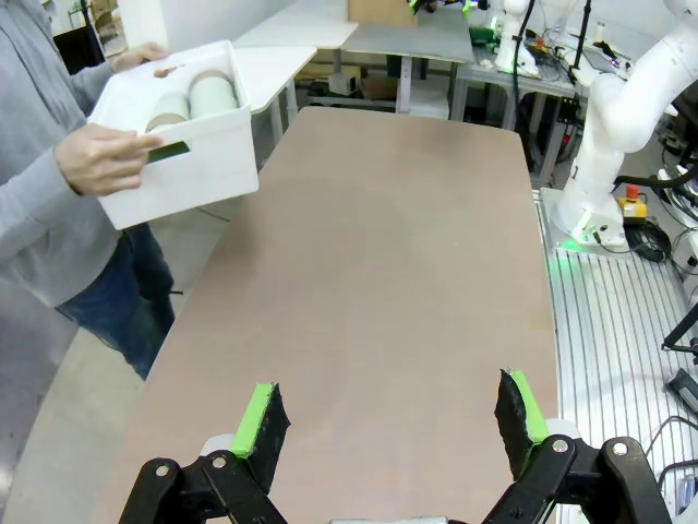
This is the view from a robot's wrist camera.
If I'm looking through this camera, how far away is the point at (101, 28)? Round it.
178 centimeters.
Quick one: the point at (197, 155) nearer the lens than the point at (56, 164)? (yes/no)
No.
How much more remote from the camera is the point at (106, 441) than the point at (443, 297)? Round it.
63 centimeters.
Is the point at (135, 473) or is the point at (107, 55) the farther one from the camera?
The point at (107, 55).
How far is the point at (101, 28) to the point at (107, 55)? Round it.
26 centimeters.
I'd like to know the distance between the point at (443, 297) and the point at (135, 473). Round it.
53 centimeters.
